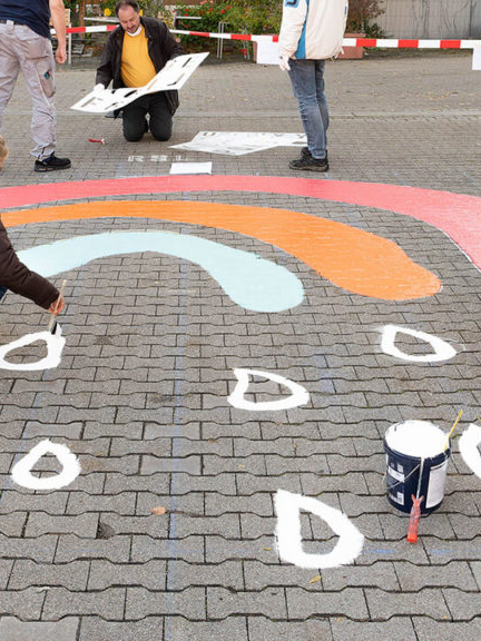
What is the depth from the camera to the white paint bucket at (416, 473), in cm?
358.0
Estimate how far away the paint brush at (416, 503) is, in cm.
352.3
